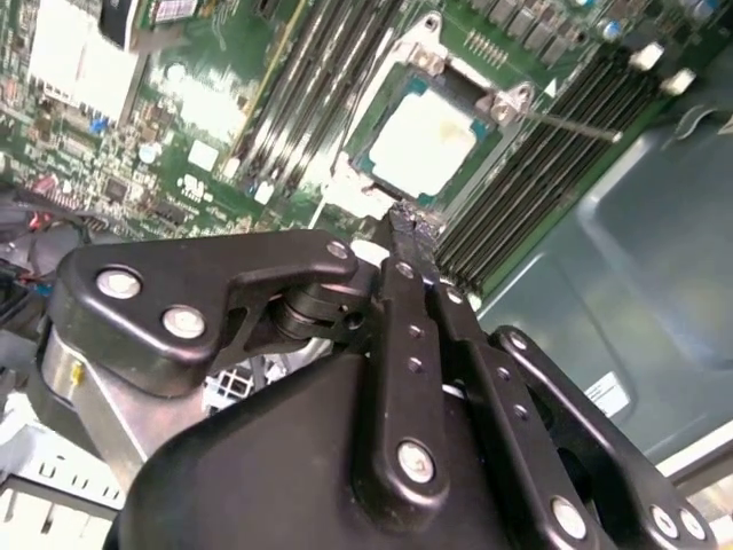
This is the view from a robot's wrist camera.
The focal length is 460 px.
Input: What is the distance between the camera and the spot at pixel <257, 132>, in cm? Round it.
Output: 23 centimeters
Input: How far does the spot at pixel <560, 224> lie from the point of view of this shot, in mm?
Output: 255 millimeters
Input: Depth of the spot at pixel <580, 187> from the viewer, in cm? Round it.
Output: 24 centimeters
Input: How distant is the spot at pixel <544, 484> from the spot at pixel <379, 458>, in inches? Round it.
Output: 1 inch
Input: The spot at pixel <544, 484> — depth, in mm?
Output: 69 millimeters
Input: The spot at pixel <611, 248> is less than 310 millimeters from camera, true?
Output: yes
